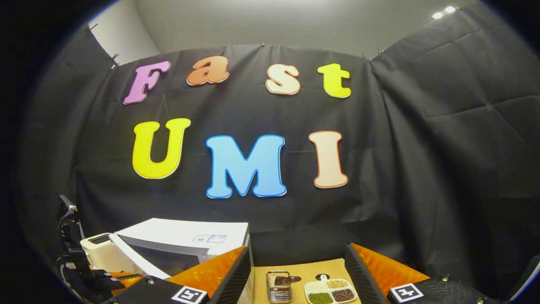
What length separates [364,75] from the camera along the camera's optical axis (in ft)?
3.237

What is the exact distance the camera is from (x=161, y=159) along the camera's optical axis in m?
0.772

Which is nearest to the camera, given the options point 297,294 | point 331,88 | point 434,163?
point 297,294

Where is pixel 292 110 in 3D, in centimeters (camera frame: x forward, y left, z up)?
(90.1, -10.6, 23.8)

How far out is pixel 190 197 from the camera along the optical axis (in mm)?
747

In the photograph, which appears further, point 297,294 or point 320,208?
point 320,208

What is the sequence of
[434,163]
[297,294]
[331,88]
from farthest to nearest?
[331,88], [434,163], [297,294]

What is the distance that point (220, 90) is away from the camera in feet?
2.929

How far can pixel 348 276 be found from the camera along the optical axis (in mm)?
501

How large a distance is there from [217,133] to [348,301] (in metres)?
0.889

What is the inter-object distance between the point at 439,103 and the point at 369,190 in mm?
592

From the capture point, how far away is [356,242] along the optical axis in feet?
2.392

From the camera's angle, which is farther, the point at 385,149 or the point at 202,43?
the point at 202,43

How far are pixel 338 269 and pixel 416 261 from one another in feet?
1.288

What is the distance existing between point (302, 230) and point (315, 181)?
261 mm

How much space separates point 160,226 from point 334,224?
738mm

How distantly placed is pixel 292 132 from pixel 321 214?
45.6cm

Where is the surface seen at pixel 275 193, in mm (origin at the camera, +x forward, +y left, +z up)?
(790, -22, -206)

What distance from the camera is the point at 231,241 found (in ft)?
1.506

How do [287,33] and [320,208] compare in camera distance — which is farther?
[287,33]

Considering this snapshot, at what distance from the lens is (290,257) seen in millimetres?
711

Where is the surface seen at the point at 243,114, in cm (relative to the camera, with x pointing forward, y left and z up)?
(87.1, 12.9, 20.5)

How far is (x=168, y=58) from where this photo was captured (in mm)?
911
